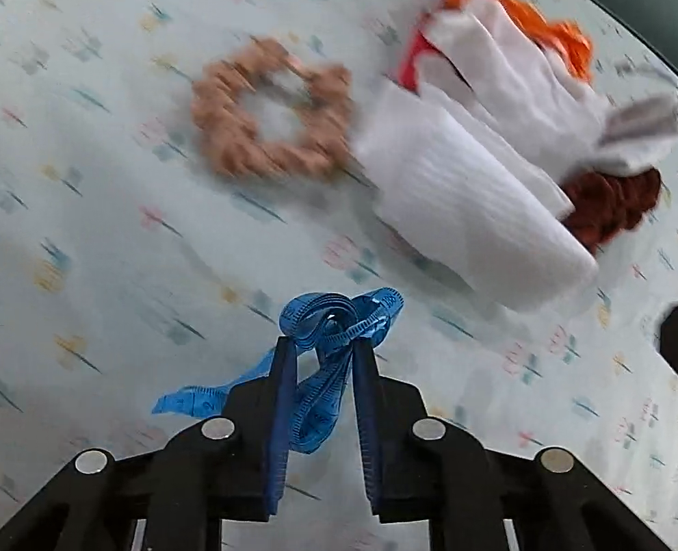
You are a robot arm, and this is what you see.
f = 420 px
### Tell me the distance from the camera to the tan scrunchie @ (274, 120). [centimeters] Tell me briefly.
Approximately 17.9cm.

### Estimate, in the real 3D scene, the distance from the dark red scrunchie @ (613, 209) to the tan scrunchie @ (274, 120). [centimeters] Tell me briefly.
About 16.5cm apart.

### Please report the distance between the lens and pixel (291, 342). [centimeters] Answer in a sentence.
The depth is 11.6cm.

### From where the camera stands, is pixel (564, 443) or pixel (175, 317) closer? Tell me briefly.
Pixel (175, 317), I think.

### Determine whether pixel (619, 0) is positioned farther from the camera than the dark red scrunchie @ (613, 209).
yes

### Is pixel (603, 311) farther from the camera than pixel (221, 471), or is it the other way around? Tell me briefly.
pixel (603, 311)

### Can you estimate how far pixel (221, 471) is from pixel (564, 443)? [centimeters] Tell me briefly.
Estimated: 18.3cm.

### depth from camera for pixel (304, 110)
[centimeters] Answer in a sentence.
It's about 18.3cm away.

